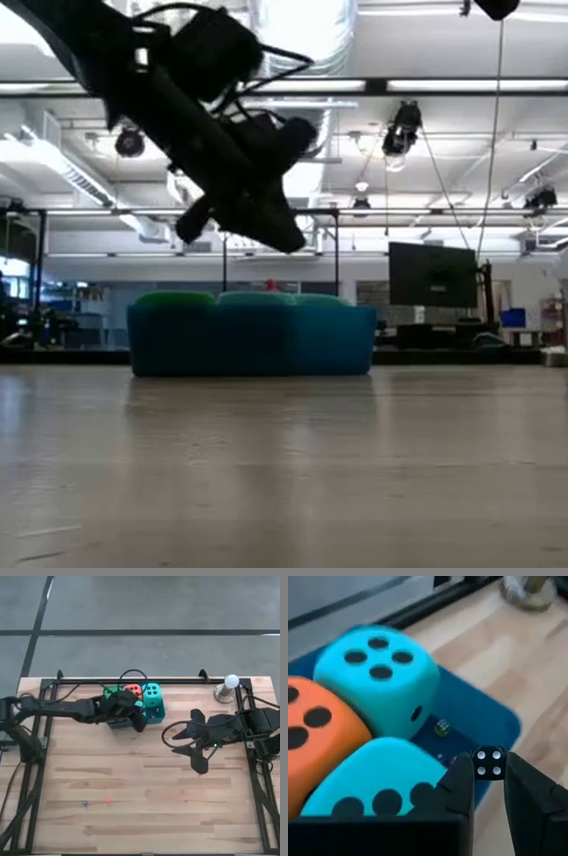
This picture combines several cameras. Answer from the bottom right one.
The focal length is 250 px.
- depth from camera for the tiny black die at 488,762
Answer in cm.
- The camera sees the tiny black die at 488,762 at a depth of 10.1 centimeters.
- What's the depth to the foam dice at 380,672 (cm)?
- The depth of the foam dice at 380,672 is 19.0 centimeters.
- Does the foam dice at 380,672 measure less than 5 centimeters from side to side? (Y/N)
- N
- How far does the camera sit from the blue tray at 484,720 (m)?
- In camera coordinates, the blue tray at 484,720 has a depth of 0.244 meters.
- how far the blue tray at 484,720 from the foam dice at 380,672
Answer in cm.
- The straight-line distance between the blue tray at 484,720 and the foam dice at 380,672 is 10.5 centimeters.
